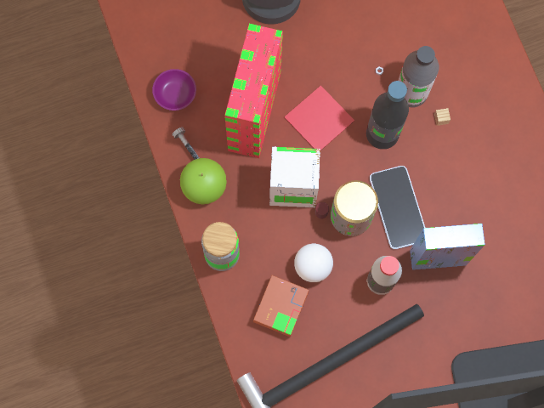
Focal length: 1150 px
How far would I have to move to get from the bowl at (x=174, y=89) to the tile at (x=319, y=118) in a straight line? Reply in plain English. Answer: Straight-line distance, the bowl at (x=174, y=89) to the tile at (x=319, y=118): 1 ft.
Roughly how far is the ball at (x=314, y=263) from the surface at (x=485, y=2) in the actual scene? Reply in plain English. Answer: The vector from the ball at (x=314, y=263) to the surface at (x=485, y=2) has a length of 2 ft.
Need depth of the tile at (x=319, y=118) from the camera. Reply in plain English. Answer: The tile at (x=319, y=118) lies at roughly 7 ft from the camera.
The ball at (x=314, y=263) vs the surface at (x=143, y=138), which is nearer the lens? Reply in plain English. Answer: From the camera's viewpoint, the closer of the ball at (x=314, y=263) and the surface at (x=143, y=138) is the ball at (x=314, y=263).
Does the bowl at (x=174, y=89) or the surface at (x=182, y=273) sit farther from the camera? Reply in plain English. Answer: Comparing the bowl at (x=174, y=89) with the surface at (x=182, y=273), the object at greater depth is the surface at (x=182, y=273).
